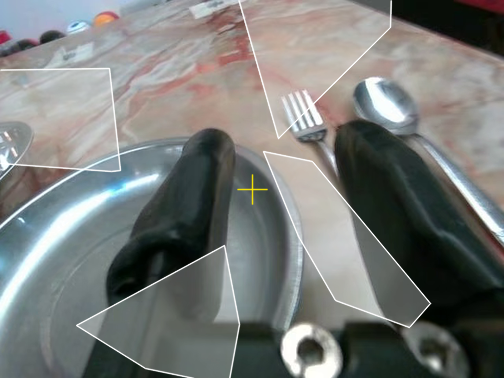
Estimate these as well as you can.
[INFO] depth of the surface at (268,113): 270 millimetres
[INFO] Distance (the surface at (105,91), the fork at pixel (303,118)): 291 millimetres
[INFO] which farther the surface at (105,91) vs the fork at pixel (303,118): The surface at (105,91)
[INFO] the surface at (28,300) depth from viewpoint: 176 millimetres
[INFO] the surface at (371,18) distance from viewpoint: 379 millimetres
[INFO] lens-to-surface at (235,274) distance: 156 millimetres
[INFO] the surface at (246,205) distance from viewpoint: 177 millimetres
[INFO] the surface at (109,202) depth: 218 millimetres
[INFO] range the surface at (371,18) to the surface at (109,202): 355 millimetres
